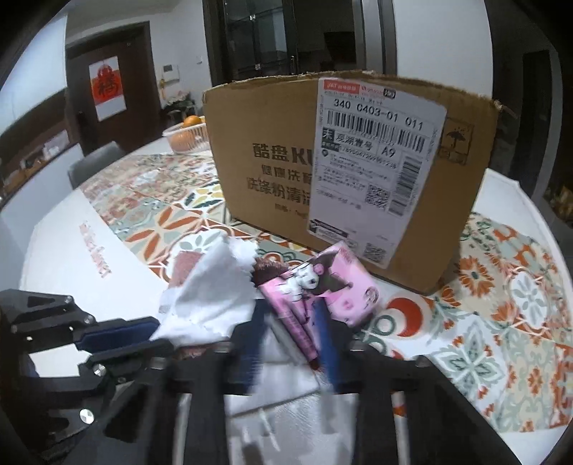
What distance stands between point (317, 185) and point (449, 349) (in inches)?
6.20

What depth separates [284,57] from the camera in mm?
1190

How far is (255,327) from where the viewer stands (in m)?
0.094

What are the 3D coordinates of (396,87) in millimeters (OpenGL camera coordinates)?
(54, 80, -80)

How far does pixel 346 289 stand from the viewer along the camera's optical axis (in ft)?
0.435

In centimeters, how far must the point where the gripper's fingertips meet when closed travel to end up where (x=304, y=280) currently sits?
1.9

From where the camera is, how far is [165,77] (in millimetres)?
1484

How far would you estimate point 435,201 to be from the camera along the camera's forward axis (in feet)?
0.349

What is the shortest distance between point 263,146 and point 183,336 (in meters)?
0.142

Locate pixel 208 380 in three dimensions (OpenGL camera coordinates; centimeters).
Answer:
(-2.6, -4.3, -5.8)

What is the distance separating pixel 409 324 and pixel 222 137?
0.218 m

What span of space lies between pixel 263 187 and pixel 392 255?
11.9 centimetres

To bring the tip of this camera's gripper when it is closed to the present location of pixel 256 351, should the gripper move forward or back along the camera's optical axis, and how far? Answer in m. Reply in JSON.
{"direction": "back", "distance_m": 0.048}

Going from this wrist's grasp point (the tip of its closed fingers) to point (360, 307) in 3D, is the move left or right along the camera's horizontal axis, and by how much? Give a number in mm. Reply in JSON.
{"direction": "right", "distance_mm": 43}

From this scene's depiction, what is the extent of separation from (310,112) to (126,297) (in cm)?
23.2

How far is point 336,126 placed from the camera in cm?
11.5

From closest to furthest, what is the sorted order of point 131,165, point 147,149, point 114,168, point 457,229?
point 457,229
point 131,165
point 114,168
point 147,149

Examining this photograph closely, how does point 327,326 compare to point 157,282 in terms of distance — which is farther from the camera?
point 157,282

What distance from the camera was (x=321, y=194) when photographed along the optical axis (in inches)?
6.09

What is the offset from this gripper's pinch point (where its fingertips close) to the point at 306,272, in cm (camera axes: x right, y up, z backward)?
(0.9, 2.0, -1.1)

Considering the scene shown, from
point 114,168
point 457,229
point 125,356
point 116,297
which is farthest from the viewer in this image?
point 114,168

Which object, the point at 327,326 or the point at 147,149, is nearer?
the point at 327,326

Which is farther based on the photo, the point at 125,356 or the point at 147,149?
the point at 147,149

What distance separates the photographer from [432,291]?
0.156 metres

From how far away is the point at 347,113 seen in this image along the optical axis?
106 millimetres

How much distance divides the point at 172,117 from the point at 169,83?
432 mm

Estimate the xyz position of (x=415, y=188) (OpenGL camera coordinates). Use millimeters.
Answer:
(73, 34, -110)
